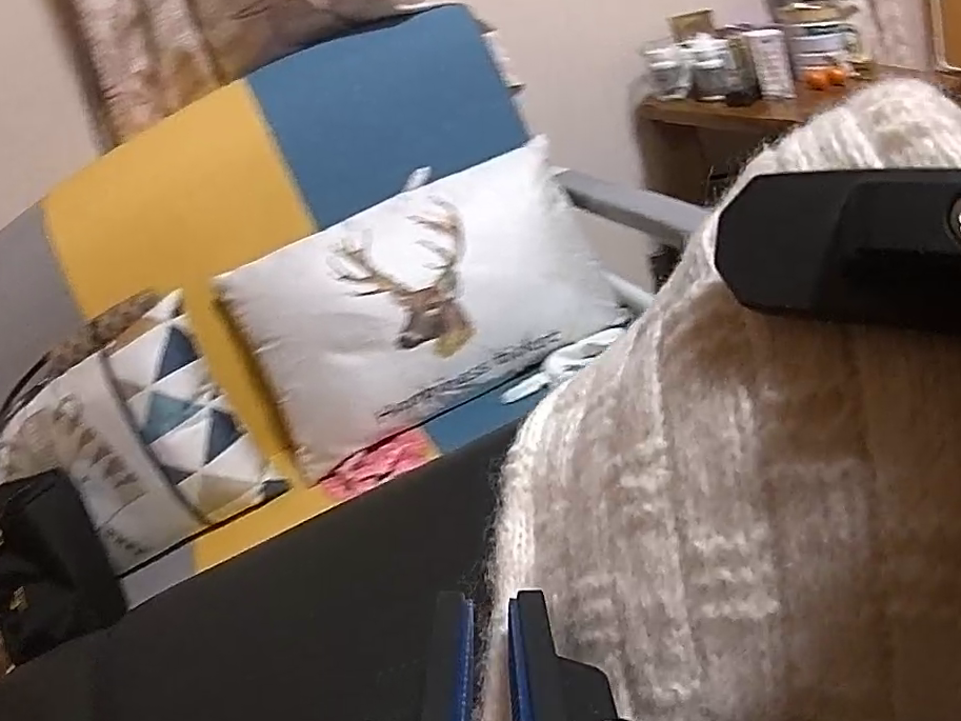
Suppose the photo fades out column by column, beginning on the right. Is the black handbag at [45, 582] gone before the middle of the picture? No
To slip past the cream knitted sweater at [916, 568] without contact, should the gripper travel along the left or right part of the frame? Left
A person stands in front of the camera, facing it. Which of their hands, right or left, is nearer to the black handbag at [45, 582]? Right
